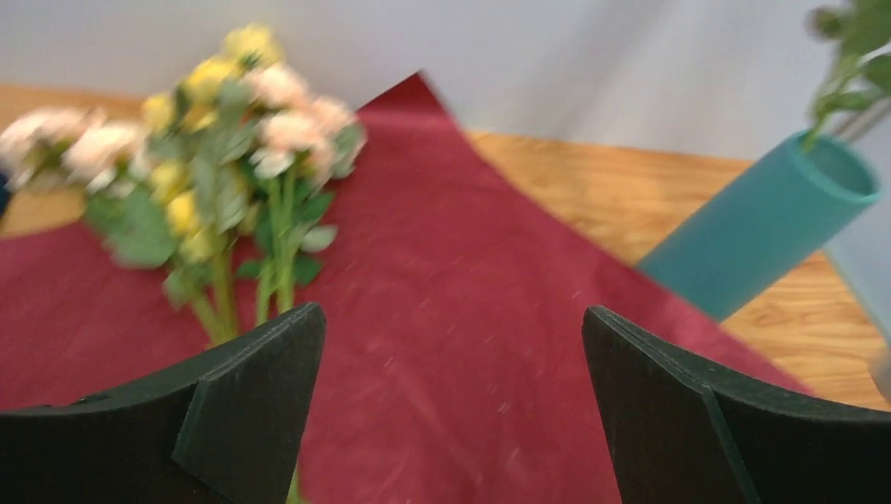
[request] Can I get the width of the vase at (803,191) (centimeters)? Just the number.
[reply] 7.9
